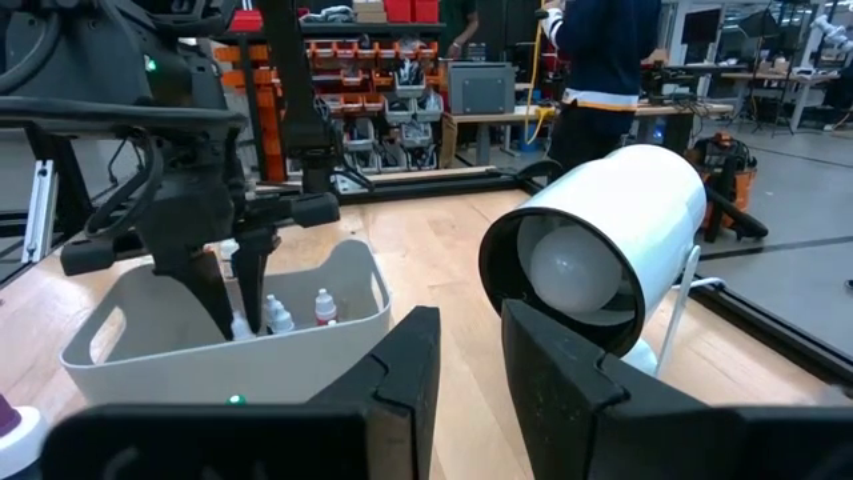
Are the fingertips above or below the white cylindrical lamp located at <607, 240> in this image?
below
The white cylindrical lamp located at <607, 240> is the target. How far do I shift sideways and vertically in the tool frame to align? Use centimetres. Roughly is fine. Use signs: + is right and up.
[8, -2]
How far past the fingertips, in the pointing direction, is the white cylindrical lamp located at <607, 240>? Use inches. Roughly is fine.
4
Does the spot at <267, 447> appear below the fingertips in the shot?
yes
